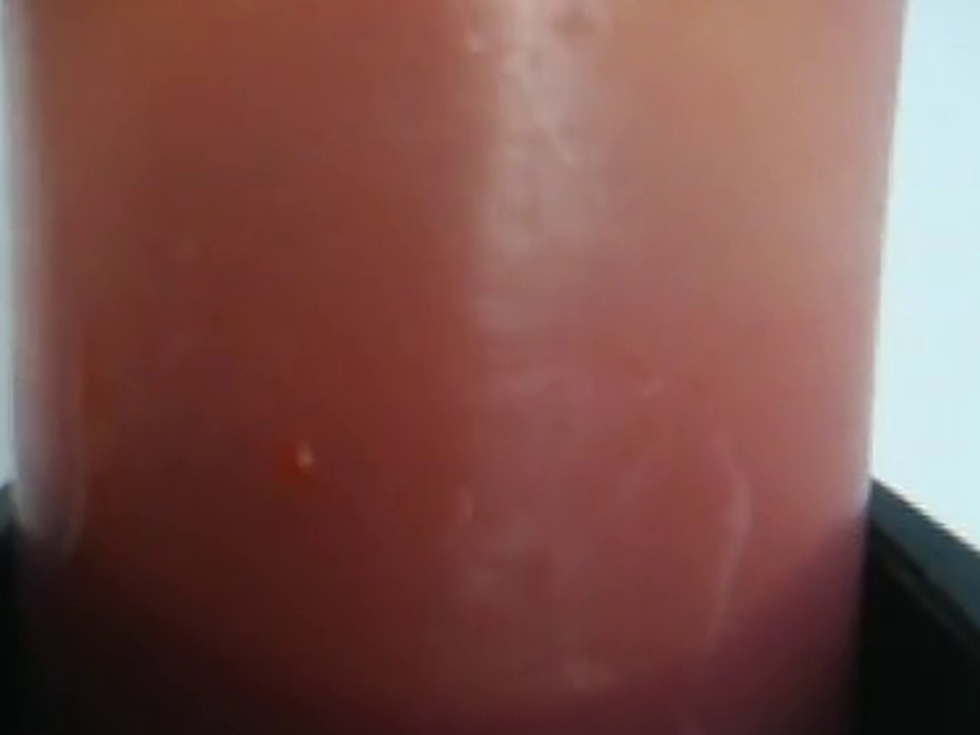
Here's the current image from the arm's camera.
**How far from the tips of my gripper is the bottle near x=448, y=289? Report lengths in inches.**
2.3

